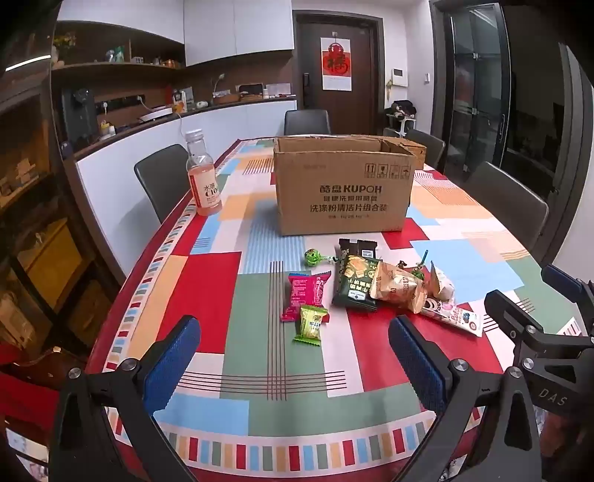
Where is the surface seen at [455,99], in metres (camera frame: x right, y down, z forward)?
(1.392, -1.320, 1.265)

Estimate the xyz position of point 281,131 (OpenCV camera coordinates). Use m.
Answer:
(-0.120, -1.136, 1.933)

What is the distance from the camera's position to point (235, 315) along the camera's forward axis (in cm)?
27.7

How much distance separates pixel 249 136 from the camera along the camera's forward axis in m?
1.943

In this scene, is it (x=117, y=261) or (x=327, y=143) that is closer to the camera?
(x=327, y=143)

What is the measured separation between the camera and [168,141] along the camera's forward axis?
122.0 cm

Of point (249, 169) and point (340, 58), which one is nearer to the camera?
point (249, 169)

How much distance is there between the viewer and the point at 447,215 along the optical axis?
0.458m

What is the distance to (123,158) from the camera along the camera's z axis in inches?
31.94

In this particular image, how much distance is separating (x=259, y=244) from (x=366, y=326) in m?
0.228

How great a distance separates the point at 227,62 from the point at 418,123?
204.7 cm

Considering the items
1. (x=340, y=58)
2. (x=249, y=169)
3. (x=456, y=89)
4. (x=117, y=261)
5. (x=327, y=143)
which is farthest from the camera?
(x=340, y=58)

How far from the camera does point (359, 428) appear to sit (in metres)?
0.161

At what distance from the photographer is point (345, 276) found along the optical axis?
0.930ft

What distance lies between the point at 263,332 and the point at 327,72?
2.670 metres

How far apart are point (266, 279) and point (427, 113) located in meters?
2.306

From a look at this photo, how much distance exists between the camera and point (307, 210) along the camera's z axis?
14.53 inches

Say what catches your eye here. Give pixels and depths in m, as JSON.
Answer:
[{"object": "pink packet", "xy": [305, 295], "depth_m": 0.264}, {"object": "tan bag", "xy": [399, 289], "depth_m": 0.248}, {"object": "pink drink bottle", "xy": [203, 178], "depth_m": 0.439}, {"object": "open cardboard box", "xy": [343, 189], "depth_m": 0.346}, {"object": "dark green cracker bag", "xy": [355, 284], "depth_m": 0.274}, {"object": "green lollipop", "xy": [311, 257], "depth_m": 0.329}]
